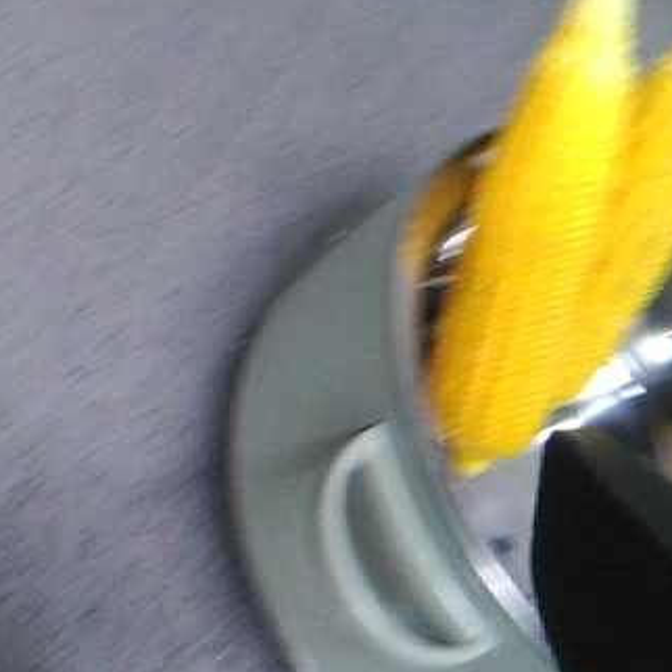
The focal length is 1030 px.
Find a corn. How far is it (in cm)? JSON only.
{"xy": [539, 199], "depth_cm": 36.4}
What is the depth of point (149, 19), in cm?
53.8
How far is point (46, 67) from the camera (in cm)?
49.1
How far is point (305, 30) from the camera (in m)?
0.591
